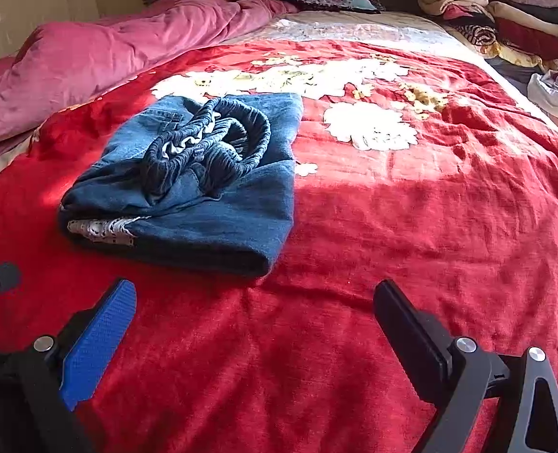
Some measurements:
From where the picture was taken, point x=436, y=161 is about 25.8 centimeters away.
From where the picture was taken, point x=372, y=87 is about 37.2 centimeters away.
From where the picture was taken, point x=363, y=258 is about 18.8 centimeters away.
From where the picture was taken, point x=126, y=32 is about 51.7 centimeters away.
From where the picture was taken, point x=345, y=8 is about 124.1 centimeters away.
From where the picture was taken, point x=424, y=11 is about 127.3 centimeters away.
